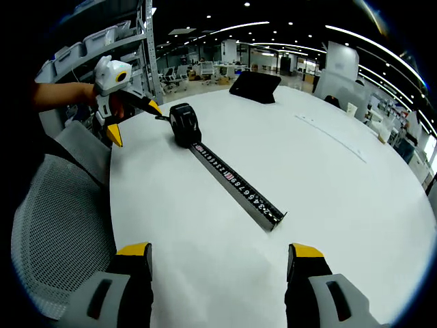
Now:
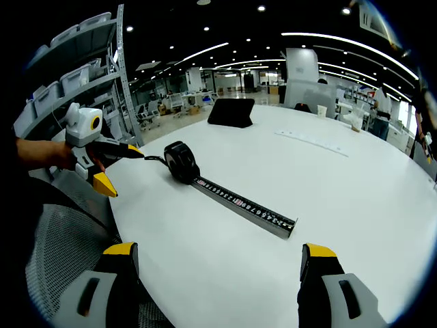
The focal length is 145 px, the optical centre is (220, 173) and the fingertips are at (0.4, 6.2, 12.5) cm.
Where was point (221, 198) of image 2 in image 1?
[213, 168]
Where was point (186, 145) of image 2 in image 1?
[191, 108]
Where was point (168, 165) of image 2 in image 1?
[172, 125]
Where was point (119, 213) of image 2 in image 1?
[117, 165]
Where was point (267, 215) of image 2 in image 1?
[255, 198]
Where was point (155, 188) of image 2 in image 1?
[154, 146]
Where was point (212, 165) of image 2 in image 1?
[217, 133]
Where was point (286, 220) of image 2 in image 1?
[274, 210]
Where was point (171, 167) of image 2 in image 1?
[173, 128]
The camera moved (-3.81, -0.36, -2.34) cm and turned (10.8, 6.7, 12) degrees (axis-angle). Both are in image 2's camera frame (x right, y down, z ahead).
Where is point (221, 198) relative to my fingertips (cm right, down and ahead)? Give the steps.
Same point in image 1: (213, 168)
Lens distortion: small
Corrected for the turn = (213, 168) rotated by (-10.8, -6.7, -12) degrees = (198, 199)
Disparity in x = 198 - 221 = -23 px
Pixels from centre = 198 - 220 = -22 px
Depth = (focal length * move right - pixels from centre * move ahead) / disparity = (145 * (-3.81) - (-22) * (-2.34)) / (-23) = (-552.45 - 51.48) / (-23) = -603.93 / (-23) = 26.3 cm
Right of the camera = (x - centre x) * depth / focal length = (221 - 220) * 26.3 / 145 = 0.2 cm
Down from the camera = (y - centre y) * depth / focal length = (198 - 173) * 26.3 / 145 = 4.5 cm
From the fingertips = (right, down, depth) - fingertips = (0.2, 4.5, 26.3) - (0.4, 6.2, 12.5) = (-0.2, -1.7, 13.8) cm
Between the fingers? no
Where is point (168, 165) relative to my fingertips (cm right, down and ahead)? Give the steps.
Same point in image 1: (172, 125)
Lens distortion: too large to triangulate
Depth: about 33.5 cm
Right of the camera: about -12.4 cm
Down from the camera: about -2.2 cm
From the fingertips = (right, down, depth) - fingertips = (-12.4, -2.2, 33.5) - (0.4, 6.2, 12.5) = (-12.8, -8.4, 21.0) cm
Between the fingers? no
